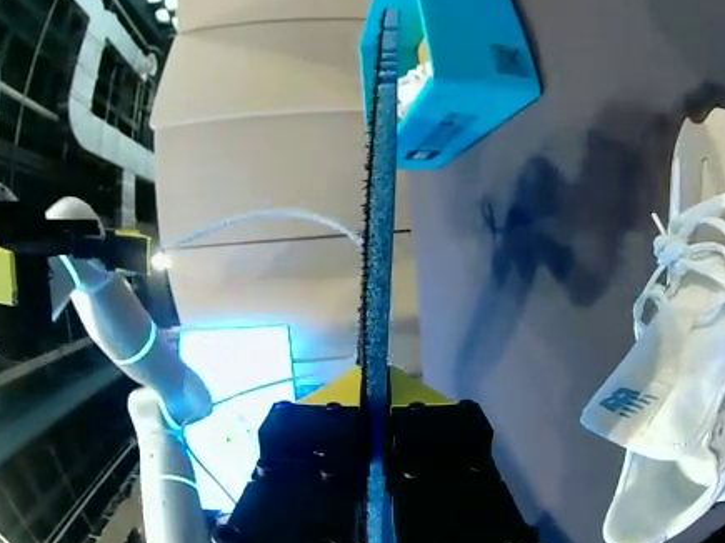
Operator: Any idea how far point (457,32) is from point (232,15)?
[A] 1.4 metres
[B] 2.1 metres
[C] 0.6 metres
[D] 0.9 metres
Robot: B
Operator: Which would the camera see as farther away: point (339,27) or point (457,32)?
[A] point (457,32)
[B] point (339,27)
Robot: B
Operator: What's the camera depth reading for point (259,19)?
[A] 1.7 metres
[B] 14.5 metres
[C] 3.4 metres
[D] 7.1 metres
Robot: A
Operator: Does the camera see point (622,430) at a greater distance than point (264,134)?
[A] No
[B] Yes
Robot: A
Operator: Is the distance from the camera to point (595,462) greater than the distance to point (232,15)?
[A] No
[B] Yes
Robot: A
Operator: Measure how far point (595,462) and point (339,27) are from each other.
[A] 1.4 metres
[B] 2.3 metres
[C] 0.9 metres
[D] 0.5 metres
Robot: B
